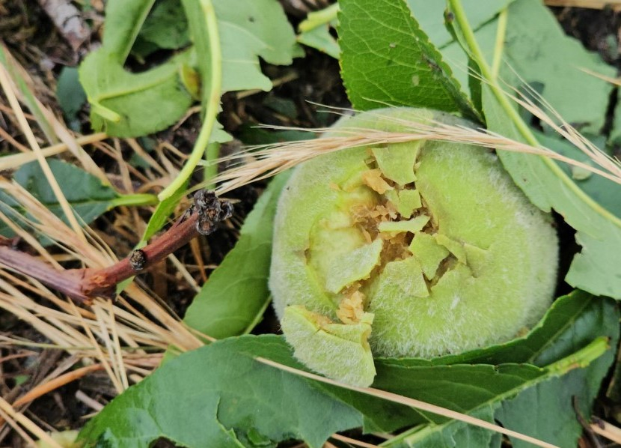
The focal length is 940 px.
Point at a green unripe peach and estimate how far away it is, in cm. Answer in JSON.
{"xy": [405, 252], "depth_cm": 14.7}
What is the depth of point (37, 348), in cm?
18.6
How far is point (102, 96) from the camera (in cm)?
18.3
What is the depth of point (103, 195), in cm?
18.2
